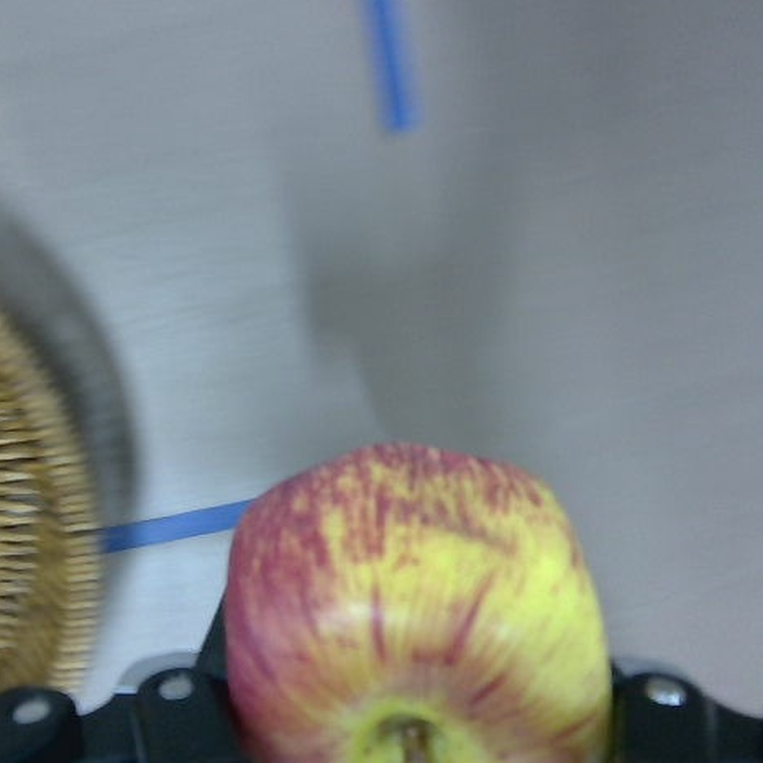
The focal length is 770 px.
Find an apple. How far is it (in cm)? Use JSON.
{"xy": [414, 616], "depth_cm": 10.5}
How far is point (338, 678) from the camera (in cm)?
10.5
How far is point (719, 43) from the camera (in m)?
0.253
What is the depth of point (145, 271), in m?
0.274
